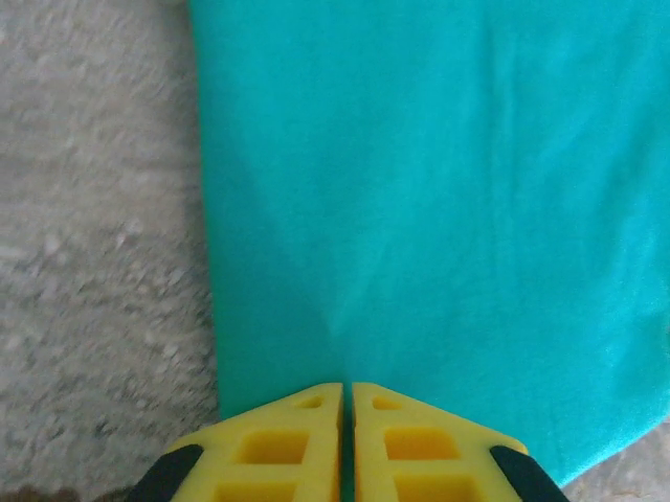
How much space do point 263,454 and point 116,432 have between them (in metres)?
0.029

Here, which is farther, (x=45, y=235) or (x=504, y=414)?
(x=504, y=414)

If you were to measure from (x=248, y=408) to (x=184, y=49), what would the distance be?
0.256ft

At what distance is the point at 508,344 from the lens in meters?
0.117

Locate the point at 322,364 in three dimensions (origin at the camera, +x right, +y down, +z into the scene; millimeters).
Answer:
(-4, 26, 93)

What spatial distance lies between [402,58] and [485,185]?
0.043 meters

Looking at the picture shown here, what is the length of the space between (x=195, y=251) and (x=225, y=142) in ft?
0.080

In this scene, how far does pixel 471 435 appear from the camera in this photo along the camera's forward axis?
0.217 ft

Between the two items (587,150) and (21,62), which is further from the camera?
(587,150)

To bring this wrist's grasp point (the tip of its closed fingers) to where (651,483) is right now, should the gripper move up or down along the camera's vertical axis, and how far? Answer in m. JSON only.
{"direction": "down", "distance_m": 0.057}

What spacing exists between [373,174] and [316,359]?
47mm

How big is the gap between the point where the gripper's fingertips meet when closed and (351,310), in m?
0.022

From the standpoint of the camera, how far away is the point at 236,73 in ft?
0.297

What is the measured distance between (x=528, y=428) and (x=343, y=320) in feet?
0.220

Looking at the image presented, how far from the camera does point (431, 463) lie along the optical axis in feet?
0.193

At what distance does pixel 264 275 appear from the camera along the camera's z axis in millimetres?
90

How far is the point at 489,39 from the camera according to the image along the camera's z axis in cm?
12.2

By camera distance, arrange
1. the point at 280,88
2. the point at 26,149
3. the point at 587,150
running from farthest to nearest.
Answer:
the point at 587,150
the point at 280,88
the point at 26,149

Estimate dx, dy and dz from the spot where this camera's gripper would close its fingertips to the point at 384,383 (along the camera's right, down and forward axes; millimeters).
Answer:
(9, -3, 6)

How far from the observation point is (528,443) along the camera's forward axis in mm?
116

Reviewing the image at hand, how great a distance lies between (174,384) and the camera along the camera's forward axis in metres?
0.082

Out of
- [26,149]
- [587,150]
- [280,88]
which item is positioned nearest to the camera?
[26,149]

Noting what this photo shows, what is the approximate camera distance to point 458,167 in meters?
0.116

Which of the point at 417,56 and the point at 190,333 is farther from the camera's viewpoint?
the point at 417,56

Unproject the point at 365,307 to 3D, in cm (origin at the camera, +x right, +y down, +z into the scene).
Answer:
(0.6, 1.4, 9.9)

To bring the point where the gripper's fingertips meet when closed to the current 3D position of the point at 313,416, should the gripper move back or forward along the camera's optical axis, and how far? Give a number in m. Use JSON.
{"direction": "back", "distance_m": 0.020}

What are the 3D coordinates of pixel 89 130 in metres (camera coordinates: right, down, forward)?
(-0.048, -0.023, 0.078)
